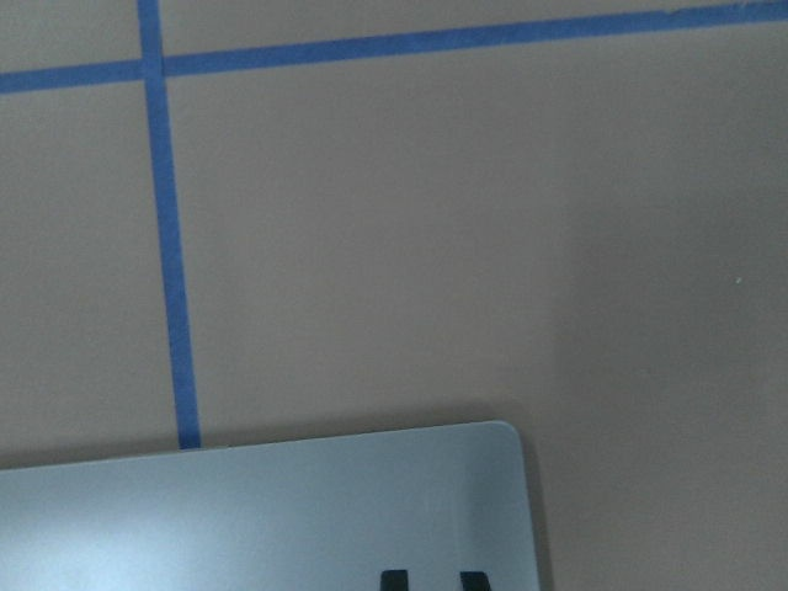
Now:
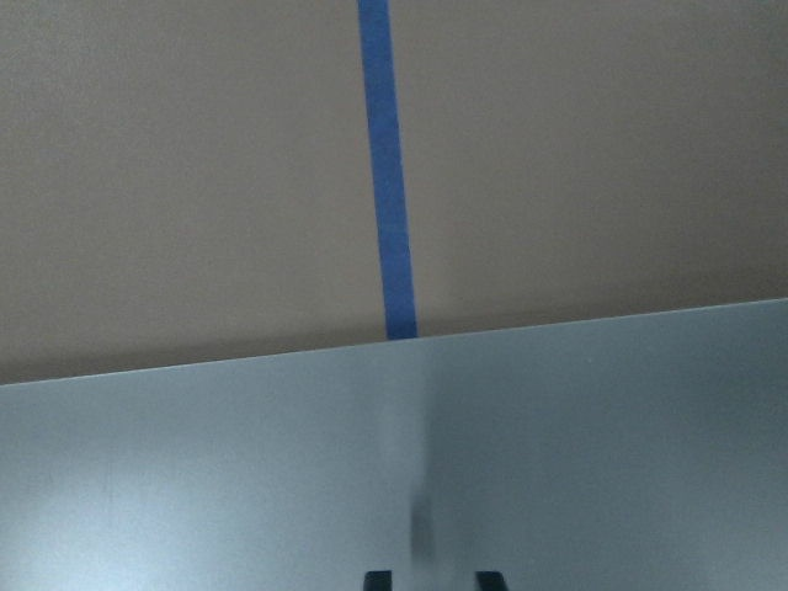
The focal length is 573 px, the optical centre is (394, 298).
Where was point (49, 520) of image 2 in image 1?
out of view
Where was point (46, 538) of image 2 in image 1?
out of view
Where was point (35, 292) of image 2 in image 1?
out of view
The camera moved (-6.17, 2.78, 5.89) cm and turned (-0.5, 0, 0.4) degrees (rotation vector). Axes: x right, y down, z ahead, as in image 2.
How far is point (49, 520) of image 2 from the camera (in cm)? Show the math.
In image 1: out of view, so can't triangulate
Depth by eye ≈ 17.9 cm
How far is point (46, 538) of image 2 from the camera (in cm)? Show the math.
In image 1: out of view, so can't triangulate
Depth by eye ≈ 17.9 cm
